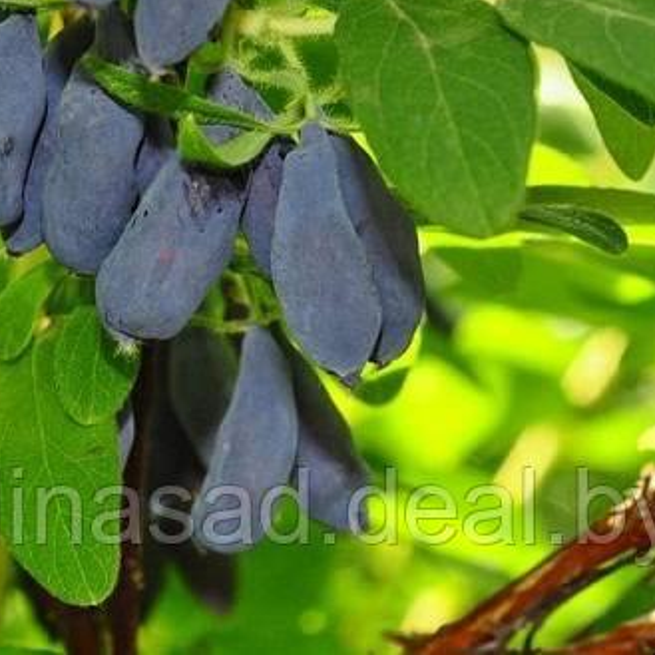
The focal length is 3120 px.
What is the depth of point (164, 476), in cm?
45.3
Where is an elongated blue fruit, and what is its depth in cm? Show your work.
Location: (323, 261)
Edge pixels: (303, 128), (343, 377)
Size in the image = sqrt((343 - 303)**2 + (377 - 128)**2) = 252 px
True size ~ 2.7 cm
Distance from the camera = focal length * true size / size in the image = 3120 * 2.7 / 252 = 33.4 cm
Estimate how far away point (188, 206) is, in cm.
34.0
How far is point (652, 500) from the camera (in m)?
0.427
